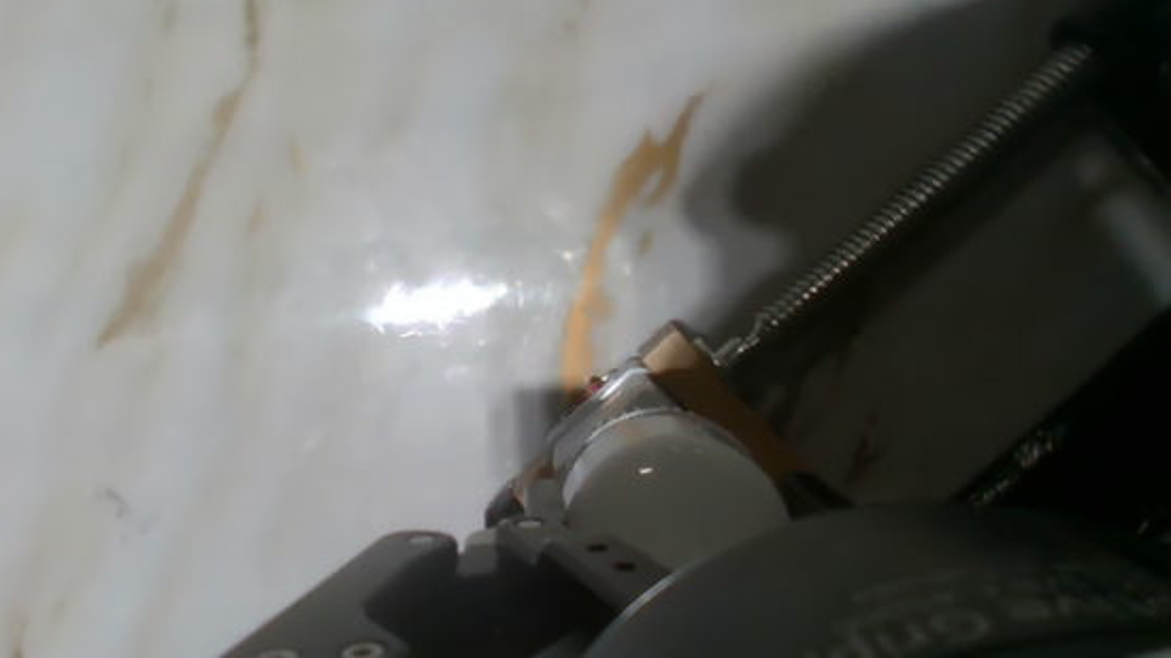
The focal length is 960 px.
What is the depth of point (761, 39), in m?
0.31
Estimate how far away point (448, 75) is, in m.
0.32
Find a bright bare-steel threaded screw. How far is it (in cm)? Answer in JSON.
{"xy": [1065, 73], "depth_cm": 29.2}
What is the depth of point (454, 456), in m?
0.32
